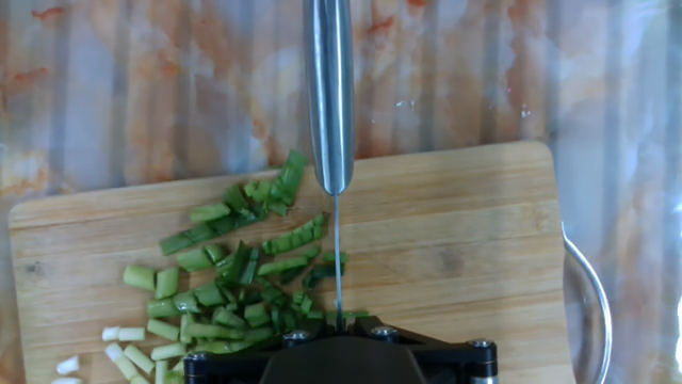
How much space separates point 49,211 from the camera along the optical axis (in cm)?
29.9

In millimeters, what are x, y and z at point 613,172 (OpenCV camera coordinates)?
(175, -17, 315)

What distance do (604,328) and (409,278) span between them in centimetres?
13.3

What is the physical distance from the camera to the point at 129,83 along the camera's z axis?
0.317 metres

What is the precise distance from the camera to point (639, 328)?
313mm

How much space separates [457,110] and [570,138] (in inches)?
2.98

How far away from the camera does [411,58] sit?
1.041ft

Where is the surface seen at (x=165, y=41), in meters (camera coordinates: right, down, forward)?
(-0.118, -0.104, 0.318)

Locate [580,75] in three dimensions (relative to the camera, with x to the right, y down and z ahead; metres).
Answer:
(0.154, -0.081, 0.317)

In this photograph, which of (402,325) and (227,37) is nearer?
(402,325)

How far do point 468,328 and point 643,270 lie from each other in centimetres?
12.3

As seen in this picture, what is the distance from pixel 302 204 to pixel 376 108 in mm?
81

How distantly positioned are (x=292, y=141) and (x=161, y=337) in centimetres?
14.7

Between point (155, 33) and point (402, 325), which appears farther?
point (155, 33)

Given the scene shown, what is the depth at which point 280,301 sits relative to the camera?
29.3cm

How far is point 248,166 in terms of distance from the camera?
31.6cm

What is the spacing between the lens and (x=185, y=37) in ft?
1.043

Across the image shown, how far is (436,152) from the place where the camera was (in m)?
0.301

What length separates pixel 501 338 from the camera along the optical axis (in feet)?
0.977

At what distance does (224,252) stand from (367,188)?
3.79 inches

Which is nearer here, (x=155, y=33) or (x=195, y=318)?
(x=195, y=318)
